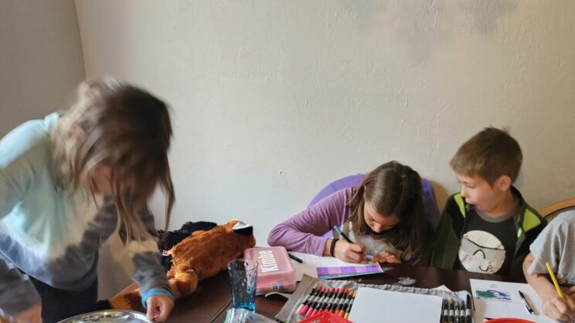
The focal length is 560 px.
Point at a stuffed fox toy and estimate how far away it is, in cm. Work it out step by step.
Pixel: (196, 259)
Opposite edges: (112, 307), (252, 226)
Size in the image = √((252 - 112)² + (307 - 226)²) = 162 px
True size ≈ 39.5 cm
Depth = focal length · true size / size in the image = 560 · 39.5 / 162 = 136.5 cm
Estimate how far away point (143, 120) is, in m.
1.031
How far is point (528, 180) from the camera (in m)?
1.945
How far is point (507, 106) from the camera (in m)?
1.883
